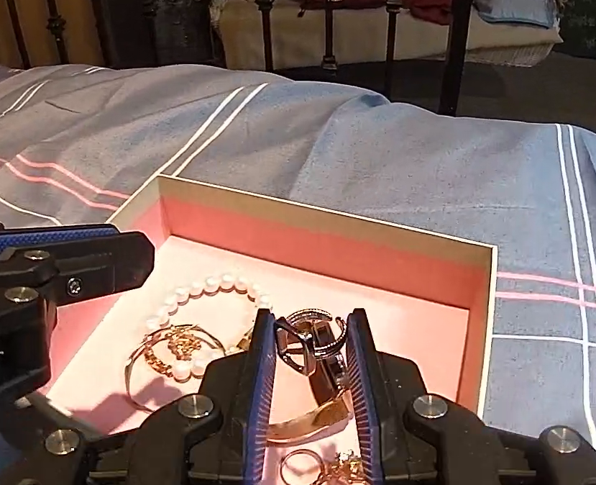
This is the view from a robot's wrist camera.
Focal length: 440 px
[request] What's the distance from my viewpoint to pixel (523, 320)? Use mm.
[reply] It's about 223 millimetres away.
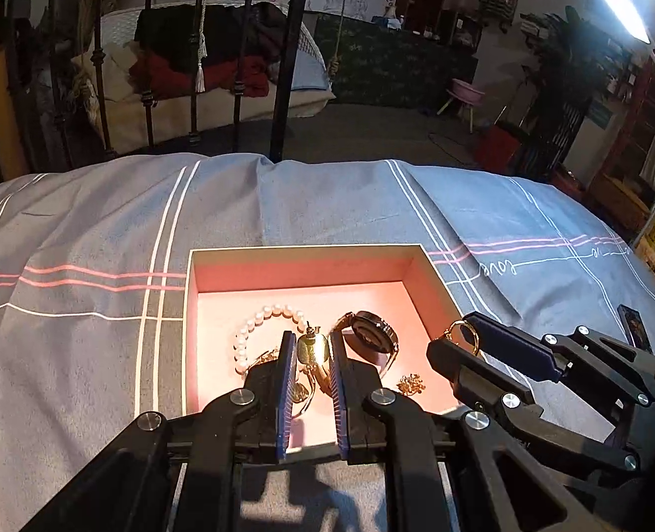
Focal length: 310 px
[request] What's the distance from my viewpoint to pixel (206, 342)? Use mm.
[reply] It's about 213 millimetres away.
